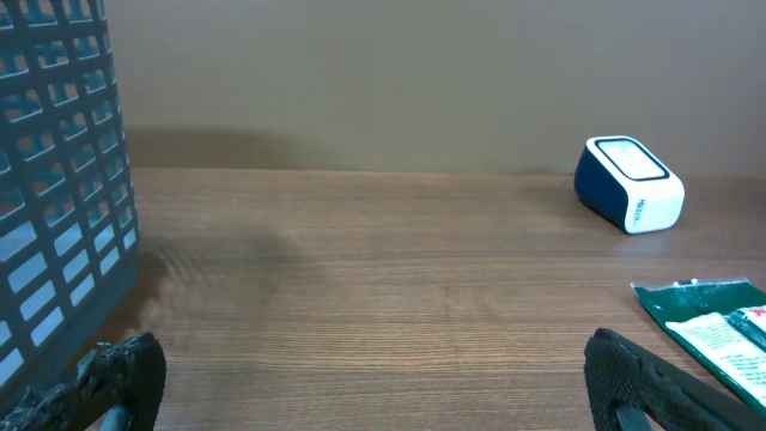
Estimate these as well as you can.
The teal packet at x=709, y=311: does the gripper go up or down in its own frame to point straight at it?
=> down
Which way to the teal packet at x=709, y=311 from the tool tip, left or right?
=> right
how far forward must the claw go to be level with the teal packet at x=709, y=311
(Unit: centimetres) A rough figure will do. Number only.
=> 21
